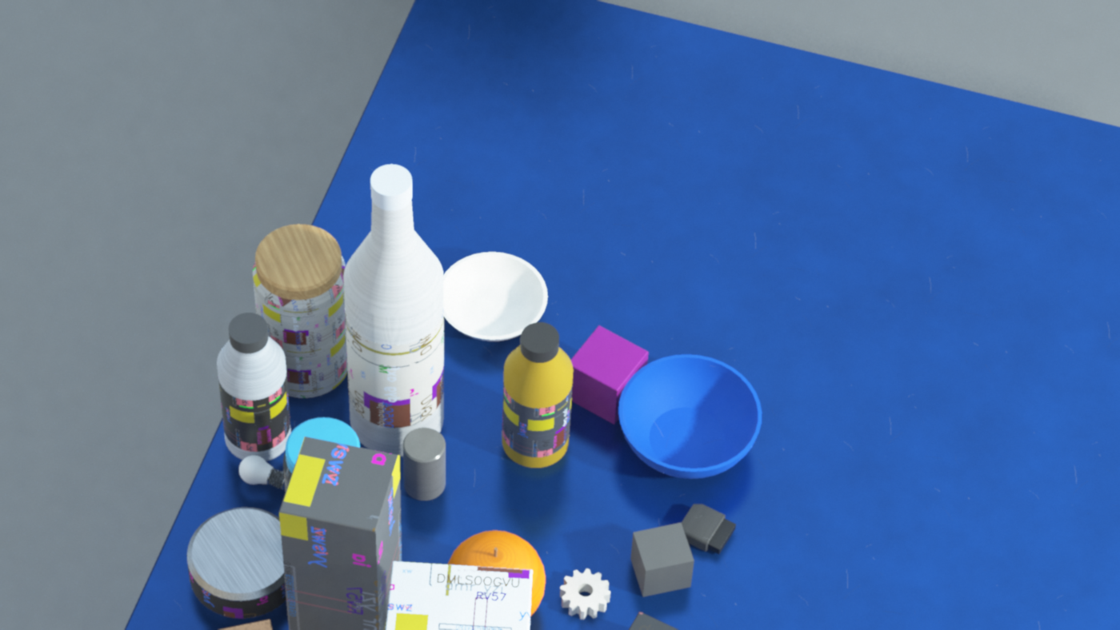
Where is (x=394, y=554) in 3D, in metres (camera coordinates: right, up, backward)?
(-0.123, -0.178, -2.094)

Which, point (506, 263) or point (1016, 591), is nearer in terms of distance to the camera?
point (1016, 591)

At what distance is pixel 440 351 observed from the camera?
7.210 feet

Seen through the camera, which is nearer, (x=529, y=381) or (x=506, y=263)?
(x=529, y=381)

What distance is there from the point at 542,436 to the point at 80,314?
1008 millimetres

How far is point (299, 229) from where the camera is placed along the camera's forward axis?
2219mm

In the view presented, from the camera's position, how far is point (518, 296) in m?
2.36

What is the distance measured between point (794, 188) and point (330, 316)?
1.518 ft

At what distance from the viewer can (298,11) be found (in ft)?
11.09

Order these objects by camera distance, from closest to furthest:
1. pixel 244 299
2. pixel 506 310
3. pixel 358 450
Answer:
pixel 358 450
pixel 506 310
pixel 244 299

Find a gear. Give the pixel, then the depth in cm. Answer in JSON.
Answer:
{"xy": [585, 602], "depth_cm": 217.7}

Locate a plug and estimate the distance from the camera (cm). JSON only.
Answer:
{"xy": [707, 528], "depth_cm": 222.0}

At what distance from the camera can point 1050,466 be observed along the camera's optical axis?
2283 mm

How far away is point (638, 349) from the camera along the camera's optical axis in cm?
228.2

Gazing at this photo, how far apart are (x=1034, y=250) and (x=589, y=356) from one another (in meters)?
0.42

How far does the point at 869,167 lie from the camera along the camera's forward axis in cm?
247.0

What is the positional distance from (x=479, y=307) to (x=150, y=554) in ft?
2.31

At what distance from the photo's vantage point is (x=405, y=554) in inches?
87.10

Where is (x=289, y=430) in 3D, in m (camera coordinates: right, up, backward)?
(-0.218, -0.093, -2.263)
